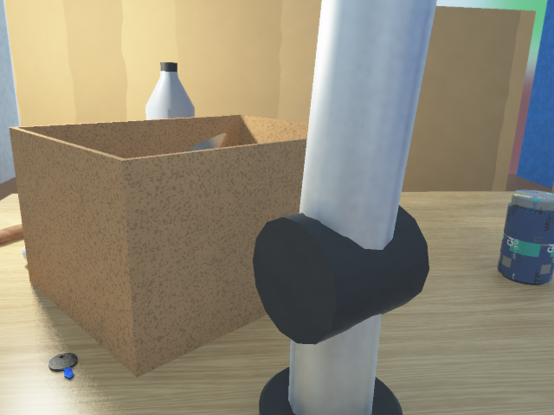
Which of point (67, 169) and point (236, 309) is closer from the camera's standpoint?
point (67, 169)

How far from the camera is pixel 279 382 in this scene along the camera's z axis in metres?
0.404

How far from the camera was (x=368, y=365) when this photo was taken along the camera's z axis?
0.343 metres

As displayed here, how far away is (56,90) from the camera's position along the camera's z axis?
1.178 meters

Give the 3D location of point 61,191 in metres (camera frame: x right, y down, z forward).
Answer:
(-0.240, -0.018, 0.511)

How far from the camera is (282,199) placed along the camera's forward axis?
0.560m

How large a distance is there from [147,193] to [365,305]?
227 millimetres

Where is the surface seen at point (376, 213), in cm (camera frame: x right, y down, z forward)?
(6.6, 0.4, 30.1)

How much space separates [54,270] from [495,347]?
540mm

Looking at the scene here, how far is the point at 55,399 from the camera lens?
427mm

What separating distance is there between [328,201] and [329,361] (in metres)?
0.121

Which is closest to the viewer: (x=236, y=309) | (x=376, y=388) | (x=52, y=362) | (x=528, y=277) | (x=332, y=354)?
(x=332, y=354)

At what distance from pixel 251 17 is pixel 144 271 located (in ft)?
3.057

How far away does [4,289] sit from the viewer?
634 mm

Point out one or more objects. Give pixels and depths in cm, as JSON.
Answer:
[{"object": "jar", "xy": [528, 239], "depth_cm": 67.3}, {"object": "key", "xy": [64, 364], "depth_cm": 47.2}]

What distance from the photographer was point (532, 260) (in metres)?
0.677

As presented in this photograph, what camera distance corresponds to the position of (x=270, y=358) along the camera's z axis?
0.497 metres

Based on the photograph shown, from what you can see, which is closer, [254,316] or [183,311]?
[183,311]
